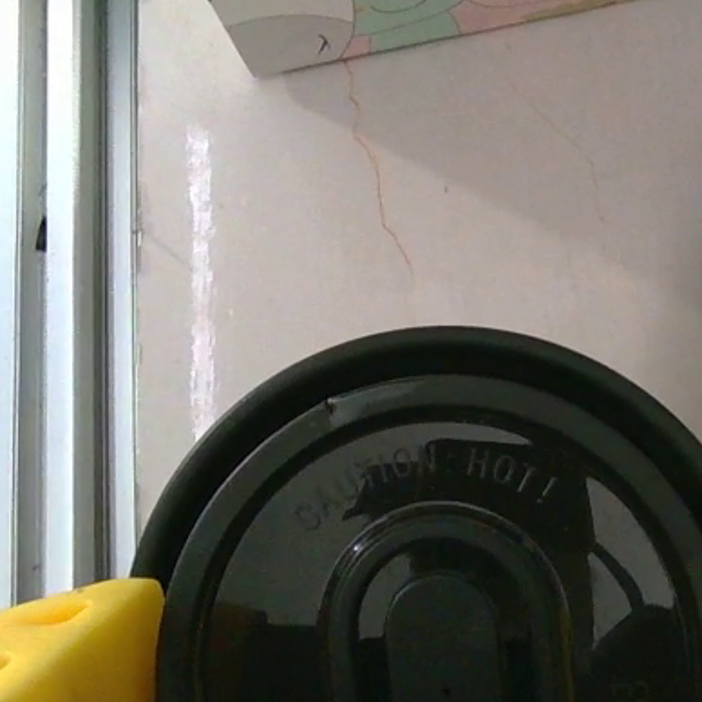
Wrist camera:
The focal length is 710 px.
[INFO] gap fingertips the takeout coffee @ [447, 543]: 13mm
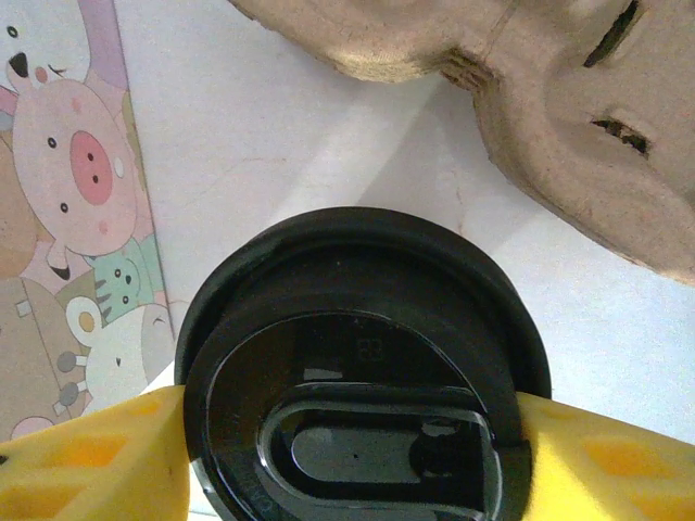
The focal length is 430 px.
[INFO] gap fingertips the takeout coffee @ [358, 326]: 28mm
